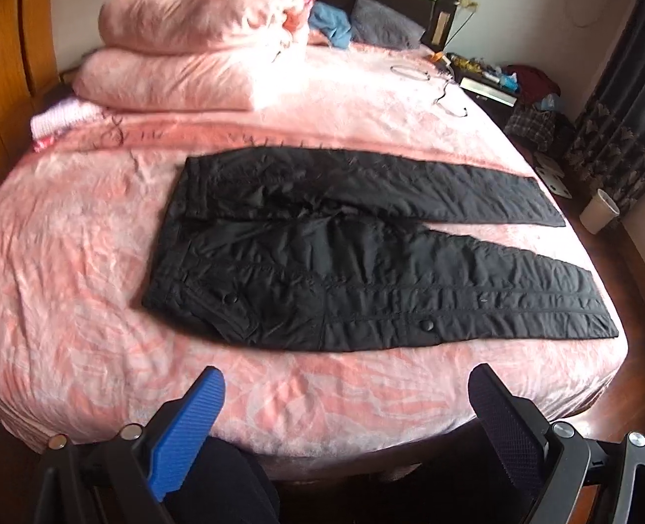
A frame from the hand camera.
What depth does the camera see the spot at pixel column 284, row 140 at? (in meters)
Answer:
The spot at pixel column 284, row 140 sits about 0.648 metres away.
Let me know the depth of the spot at pixel column 358, row 106. (in meters)
Answer:
Roughly 0.814 metres from the viewpoint.
I'd like the distance from the camera to the spot at pixel column 325, row 224. (in meters)
Answer:
I'd say 0.483 metres.
Taking depth into account, what's the distance between the spot at pixel column 284, row 140 and the spot at pixel column 471, row 313? (in meters)
Answer:
approx 0.524 metres
From where the camera sits, does the spot at pixel column 471, row 313 lie nearer than the spot at pixel column 291, row 189? (yes/no)
Answer:
Yes
